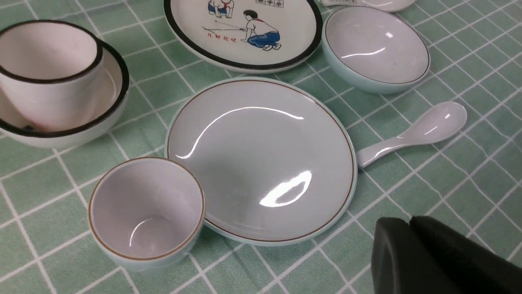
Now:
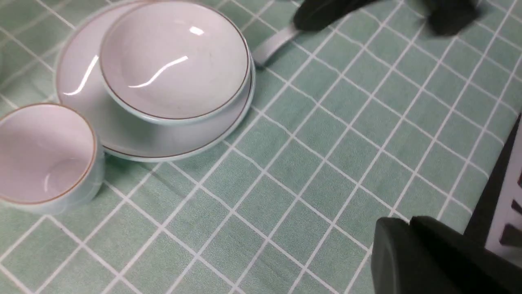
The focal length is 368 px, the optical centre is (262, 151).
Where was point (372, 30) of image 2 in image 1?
[478, 162]
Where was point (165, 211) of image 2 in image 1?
out of view
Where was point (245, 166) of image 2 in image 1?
[329, 272]
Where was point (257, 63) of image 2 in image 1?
[359, 166]
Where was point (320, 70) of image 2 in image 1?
[421, 188]
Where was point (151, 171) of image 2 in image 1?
[232, 250]
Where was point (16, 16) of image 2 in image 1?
[146, 68]
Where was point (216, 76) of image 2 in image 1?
[317, 169]
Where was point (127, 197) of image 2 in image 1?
[203, 271]
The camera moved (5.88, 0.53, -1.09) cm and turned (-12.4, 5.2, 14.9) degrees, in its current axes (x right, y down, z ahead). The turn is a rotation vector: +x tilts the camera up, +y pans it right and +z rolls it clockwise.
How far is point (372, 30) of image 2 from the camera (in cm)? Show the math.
In image 1: (478, 162)
Lens distortion: small
Corrected for the turn = (478, 162) rotated by (12.4, -5.2, -14.9) degrees = (427, 32)
Shift in x = 427 - 372 = 55 px
Pixels from centre = 427 - 262 = 165 px
Depth = (focal length * move right - pixels from centre * move ahead) / shift = (368 * 5.88 - 165 * (-1.09)) / 55 = (2163.84 - (-179.85)) / 55 = 2343.69 / 55 = 42.6 cm
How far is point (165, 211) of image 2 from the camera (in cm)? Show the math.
In image 1: out of view, so can't triangulate
Depth by eye: about 31.8 cm
